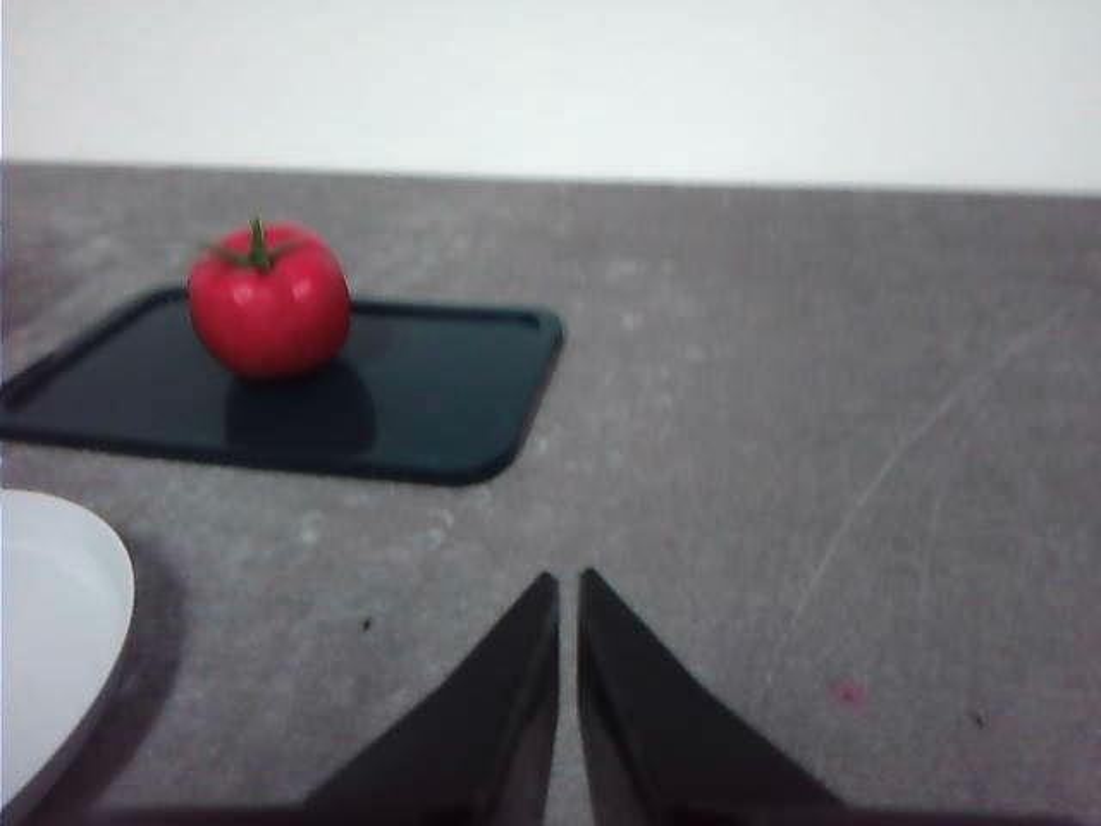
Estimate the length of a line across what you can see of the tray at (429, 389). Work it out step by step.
Real span ~ 27.4 cm
Edge pixels: (27, 366), (539, 399)
Span in the image = sqrt((539 - 27)**2 + (399 - 366)**2) = 513 px
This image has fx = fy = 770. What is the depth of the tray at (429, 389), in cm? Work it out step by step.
Depth = focal length * real span / span in the image = 770 * 27.4 / 513 = 41.1 cm
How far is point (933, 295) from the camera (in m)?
0.484
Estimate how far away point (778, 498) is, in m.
0.323
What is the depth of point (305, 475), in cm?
34.2
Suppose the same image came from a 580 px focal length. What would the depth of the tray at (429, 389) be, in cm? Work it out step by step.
Depth = focal length * real span / span in the image = 580 * 27.4 / 513 = 31.0 cm
